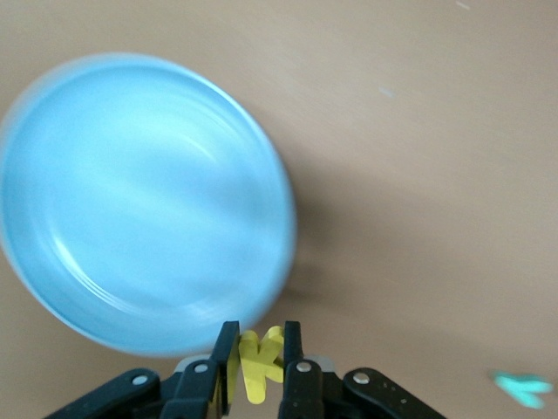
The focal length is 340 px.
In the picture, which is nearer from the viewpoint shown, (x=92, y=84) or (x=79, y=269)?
(x=92, y=84)

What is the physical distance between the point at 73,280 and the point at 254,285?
0.441ft

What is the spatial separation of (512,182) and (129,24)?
0.27 metres

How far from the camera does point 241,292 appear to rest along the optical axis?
0.24m

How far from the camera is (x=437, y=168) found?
22.3 centimetres

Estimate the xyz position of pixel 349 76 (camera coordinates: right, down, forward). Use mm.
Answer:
(43, -87, 214)

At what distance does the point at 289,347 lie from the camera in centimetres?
13.4

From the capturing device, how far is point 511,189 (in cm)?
22.2

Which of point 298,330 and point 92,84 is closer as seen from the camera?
point 298,330

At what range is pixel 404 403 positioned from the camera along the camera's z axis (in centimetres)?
9.6

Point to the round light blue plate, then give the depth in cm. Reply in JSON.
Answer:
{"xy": [131, 201], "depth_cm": 23.5}

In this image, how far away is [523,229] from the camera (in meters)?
0.23

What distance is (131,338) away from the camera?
9.62 inches

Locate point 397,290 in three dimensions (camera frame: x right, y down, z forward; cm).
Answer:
(8.3, 5.6, 24.3)

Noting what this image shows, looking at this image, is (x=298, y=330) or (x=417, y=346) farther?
(x=417, y=346)

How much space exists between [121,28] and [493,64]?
0.24 metres

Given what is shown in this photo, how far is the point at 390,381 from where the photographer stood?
0.11 meters

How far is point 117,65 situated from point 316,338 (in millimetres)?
230
